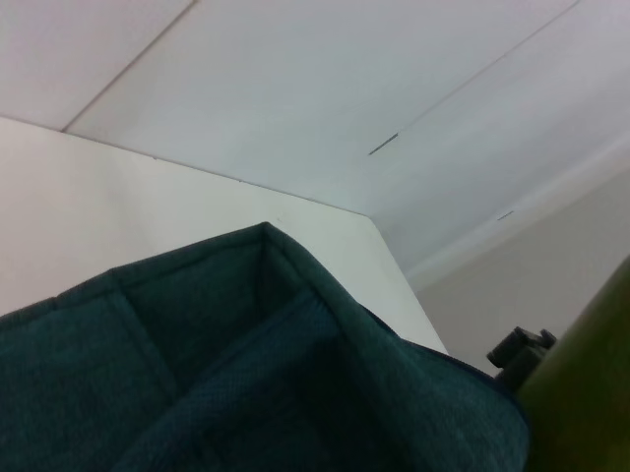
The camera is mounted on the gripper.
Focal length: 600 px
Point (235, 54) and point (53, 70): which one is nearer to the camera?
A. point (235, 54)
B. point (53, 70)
B
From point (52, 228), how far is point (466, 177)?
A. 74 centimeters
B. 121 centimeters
A
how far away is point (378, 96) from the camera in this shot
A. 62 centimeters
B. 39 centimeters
A
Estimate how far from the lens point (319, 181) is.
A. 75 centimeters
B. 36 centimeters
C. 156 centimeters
A
